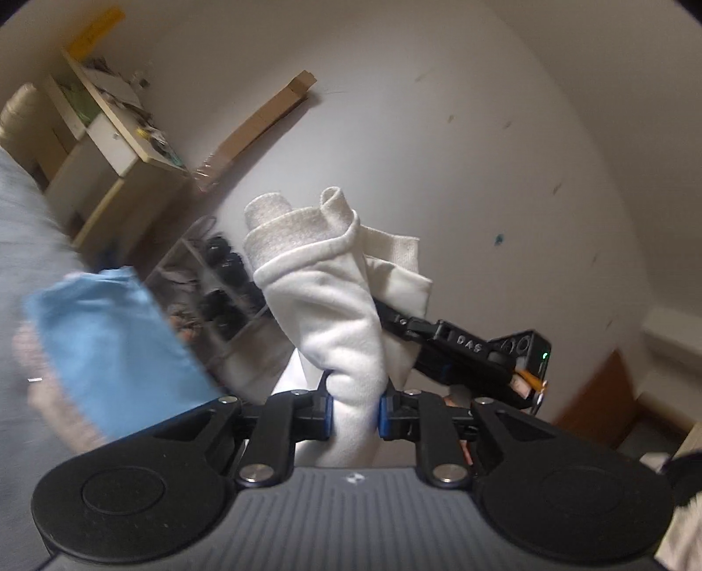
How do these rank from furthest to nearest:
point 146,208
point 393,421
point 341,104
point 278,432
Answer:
point 341,104
point 146,208
point 393,421
point 278,432

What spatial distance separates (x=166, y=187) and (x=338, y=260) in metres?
1.283

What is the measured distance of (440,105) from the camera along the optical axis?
1.373 metres

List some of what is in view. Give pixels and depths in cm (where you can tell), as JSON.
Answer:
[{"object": "white knit garment", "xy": [346, 317], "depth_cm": 13.6}, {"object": "blue cloth", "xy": [114, 347]}]

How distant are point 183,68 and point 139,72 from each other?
0.230 meters

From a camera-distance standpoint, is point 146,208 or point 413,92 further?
point 413,92

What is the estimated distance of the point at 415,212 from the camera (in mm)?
1410

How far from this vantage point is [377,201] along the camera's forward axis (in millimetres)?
1383

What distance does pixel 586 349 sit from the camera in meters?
1.635

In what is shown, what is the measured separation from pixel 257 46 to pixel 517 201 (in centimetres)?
148.0

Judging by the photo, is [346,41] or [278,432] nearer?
[278,432]

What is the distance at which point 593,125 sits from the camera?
1407 mm

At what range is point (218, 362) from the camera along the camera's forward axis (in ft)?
4.092

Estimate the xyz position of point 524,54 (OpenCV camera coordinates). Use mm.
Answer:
(1011, -1372, 1372)

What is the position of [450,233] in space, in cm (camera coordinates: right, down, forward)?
(45.3, -23.8, 143.9)

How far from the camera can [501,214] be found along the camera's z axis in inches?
57.39

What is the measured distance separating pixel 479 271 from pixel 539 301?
0.415m

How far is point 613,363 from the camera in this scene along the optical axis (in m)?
1.699
